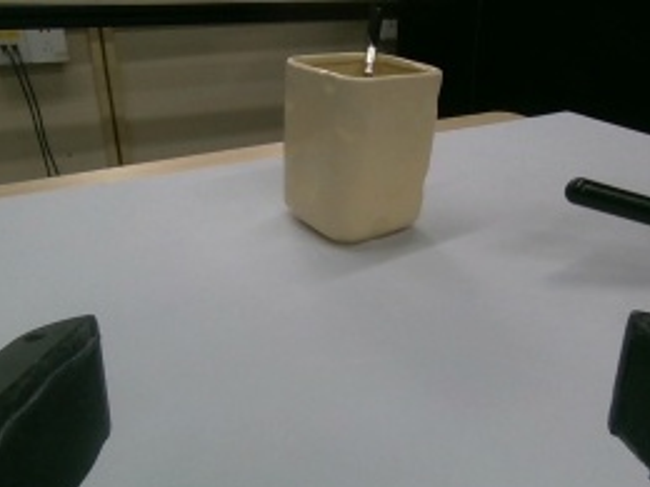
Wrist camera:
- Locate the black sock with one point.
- I can't tell, because I don't see any black sock.
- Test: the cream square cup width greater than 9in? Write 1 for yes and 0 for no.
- 0
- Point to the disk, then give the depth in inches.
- I can't see the disk here.
